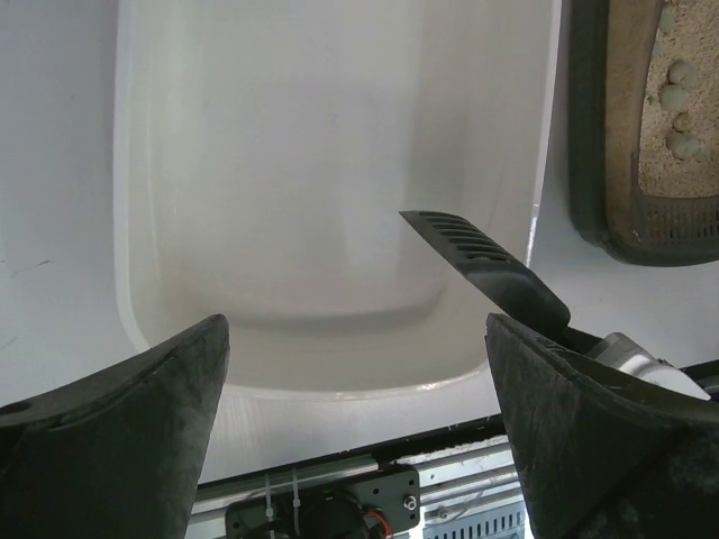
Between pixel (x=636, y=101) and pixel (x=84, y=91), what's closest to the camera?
Pixel (x=84, y=91).

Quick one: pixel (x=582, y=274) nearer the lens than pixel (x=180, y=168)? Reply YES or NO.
NO.

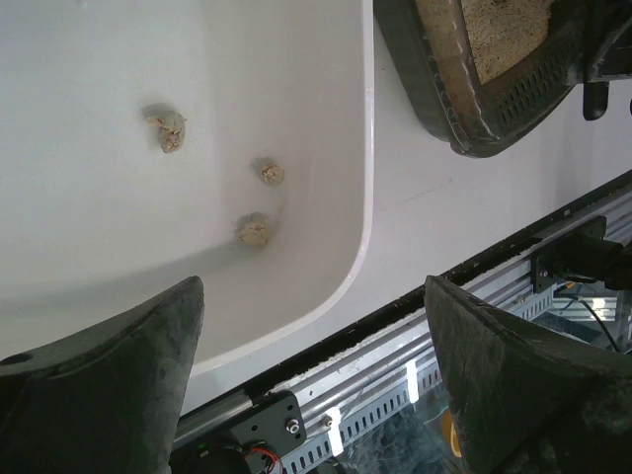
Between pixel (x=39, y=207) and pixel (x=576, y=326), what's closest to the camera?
Pixel (x=39, y=207).

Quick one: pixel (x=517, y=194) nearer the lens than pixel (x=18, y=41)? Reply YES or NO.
NO.

